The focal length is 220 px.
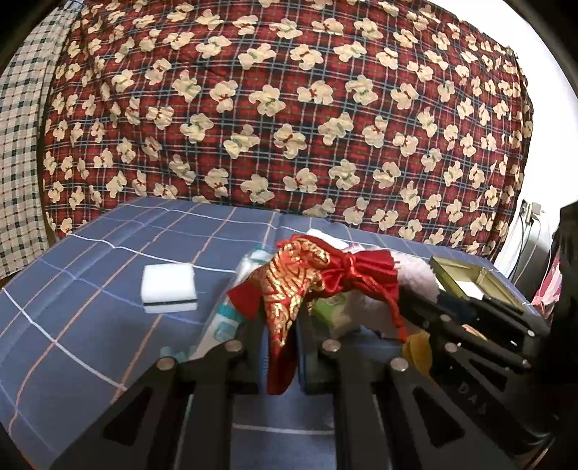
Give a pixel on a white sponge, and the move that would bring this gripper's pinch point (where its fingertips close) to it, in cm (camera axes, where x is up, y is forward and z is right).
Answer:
[169, 287], offset (-0.5, 6.4, -11.1)

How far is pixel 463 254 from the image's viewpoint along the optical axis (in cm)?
54.5

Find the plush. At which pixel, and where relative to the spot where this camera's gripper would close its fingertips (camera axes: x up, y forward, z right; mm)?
(415,274), offset (17, -7, 86)

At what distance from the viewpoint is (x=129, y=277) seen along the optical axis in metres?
0.223

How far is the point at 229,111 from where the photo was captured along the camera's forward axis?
1.288 feet

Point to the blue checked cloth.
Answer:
(90,289)

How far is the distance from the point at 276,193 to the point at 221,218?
14.1 cm

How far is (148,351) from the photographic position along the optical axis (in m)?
0.149

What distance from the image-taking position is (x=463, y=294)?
22.4 cm

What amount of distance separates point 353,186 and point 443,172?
0.951 feet

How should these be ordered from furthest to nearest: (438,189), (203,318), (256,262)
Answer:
1. (438,189)
2. (203,318)
3. (256,262)

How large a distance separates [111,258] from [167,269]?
12.1 centimetres

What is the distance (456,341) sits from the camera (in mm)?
77

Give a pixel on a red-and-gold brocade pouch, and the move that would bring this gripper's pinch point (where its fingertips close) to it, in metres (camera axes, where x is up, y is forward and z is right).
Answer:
[300, 274], offset (0.021, -0.025, 0.009)

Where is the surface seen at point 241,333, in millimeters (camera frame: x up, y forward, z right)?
(-37, 88, -18)

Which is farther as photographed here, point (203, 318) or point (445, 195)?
point (445, 195)

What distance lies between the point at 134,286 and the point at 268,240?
23.0 cm

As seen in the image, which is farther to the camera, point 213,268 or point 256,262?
point 213,268

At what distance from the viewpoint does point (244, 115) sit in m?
0.399

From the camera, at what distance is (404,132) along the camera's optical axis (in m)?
0.418

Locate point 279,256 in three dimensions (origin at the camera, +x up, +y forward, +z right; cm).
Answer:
(-0.4, 11.2, -0.2)
